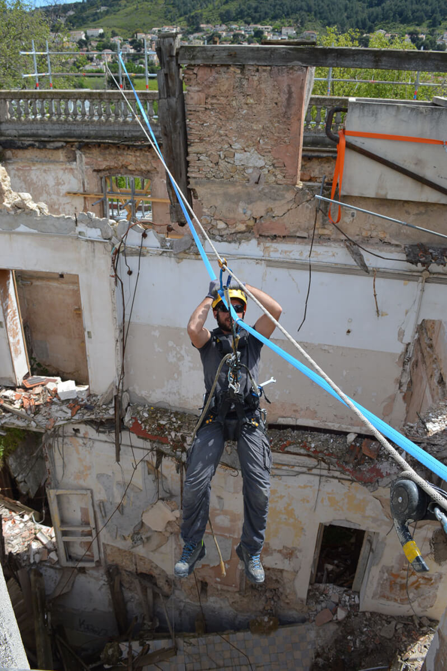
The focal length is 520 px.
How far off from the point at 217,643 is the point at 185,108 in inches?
340

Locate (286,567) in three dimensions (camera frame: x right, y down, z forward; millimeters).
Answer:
(1066, 3927, 8867)

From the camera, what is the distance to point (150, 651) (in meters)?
9.37

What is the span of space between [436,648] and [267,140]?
248 inches

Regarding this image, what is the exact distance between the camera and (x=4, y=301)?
325 inches

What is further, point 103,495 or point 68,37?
point 68,37

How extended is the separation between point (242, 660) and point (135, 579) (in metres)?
2.40

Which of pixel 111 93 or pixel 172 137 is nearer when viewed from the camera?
pixel 172 137

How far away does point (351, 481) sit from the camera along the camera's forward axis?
7797mm

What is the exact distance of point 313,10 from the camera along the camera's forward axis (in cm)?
4703

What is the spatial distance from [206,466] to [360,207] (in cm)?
397

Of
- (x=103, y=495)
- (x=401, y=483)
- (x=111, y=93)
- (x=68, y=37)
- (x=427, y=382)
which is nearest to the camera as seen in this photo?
(x=401, y=483)

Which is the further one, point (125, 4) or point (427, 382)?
point (125, 4)

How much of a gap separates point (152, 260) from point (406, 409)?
166 inches

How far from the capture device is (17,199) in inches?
301

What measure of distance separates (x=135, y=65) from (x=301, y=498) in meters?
39.5

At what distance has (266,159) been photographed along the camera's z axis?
665 centimetres

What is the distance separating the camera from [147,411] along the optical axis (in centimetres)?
841

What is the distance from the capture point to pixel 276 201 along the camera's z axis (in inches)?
269

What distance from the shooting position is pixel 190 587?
31.6ft

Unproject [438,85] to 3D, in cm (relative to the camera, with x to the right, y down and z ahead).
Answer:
(608, -707, 1480)

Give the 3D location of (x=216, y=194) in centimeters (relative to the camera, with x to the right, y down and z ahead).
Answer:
(-9, -187, 694)

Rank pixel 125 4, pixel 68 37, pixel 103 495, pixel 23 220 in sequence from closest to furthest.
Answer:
pixel 23 220
pixel 103 495
pixel 68 37
pixel 125 4
